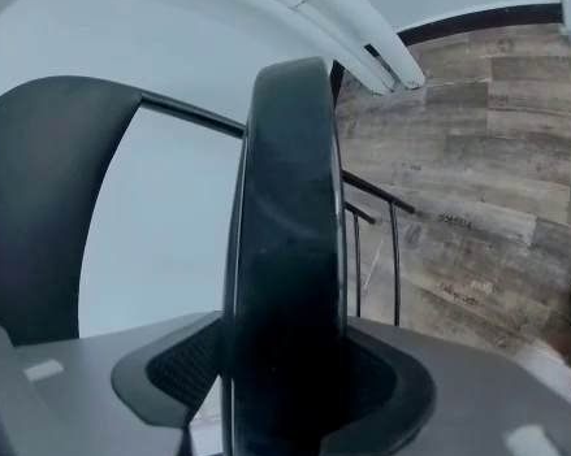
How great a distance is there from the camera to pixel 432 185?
0.565 meters

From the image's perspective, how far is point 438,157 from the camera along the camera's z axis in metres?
0.547

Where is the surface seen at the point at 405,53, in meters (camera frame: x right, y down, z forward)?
(0.421, -0.586, 0.477)

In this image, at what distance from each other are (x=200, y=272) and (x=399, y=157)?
984mm

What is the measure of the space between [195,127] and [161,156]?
0.579 feet

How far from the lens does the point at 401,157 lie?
0.662 metres

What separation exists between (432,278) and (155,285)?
3.546ft

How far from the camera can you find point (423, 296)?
0.550 m

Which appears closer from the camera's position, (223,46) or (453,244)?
(453,244)

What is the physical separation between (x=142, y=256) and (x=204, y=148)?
0.531 m

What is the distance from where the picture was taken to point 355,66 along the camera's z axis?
619mm

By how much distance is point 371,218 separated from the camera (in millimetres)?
734

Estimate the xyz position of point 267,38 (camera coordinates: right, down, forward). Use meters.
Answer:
(-0.071, -0.882, 0.686)

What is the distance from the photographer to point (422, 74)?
21.69 inches

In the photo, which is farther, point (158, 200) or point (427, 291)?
point (158, 200)

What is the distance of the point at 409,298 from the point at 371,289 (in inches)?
5.82

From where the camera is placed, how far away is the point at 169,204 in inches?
28.37

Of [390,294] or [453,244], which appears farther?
[390,294]

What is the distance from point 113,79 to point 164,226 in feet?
2.041

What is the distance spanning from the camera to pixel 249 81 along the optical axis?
72.3 cm

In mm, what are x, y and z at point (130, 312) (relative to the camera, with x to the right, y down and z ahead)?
(-726, 413, 741)
